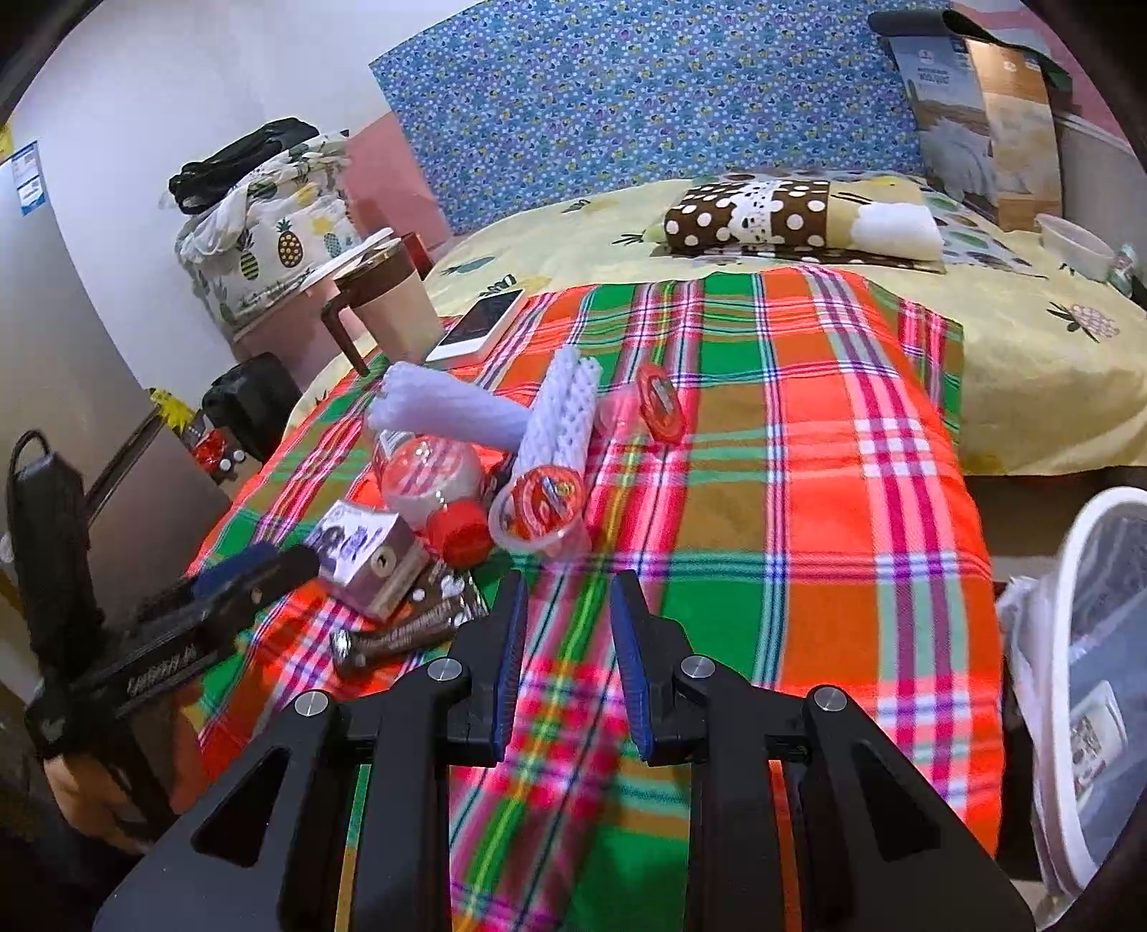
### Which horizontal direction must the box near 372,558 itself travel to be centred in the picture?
Right

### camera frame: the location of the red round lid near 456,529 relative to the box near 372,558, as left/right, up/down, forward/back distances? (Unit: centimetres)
Right 4.6 centimeters; up 1.6 centimeters; back 0.6 centimeters

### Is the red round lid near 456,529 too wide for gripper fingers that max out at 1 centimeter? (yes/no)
Yes

